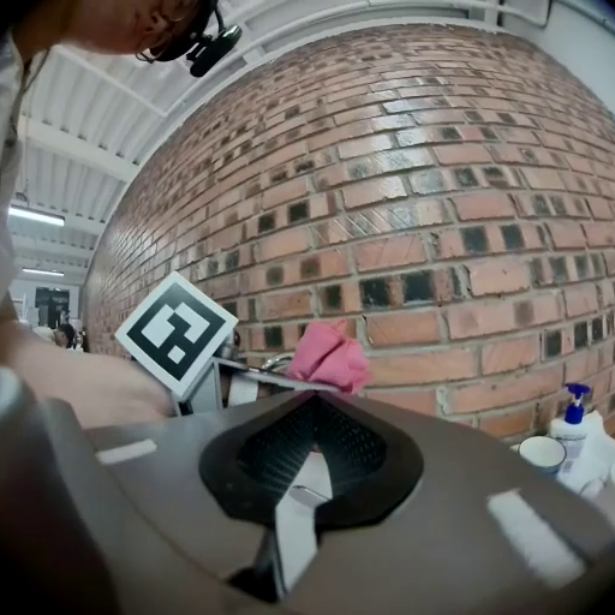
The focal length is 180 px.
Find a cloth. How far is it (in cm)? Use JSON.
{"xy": [330, 354], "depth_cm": 17.4}
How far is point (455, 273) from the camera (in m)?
0.233
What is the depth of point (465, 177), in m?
0.224
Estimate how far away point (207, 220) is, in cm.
45.0
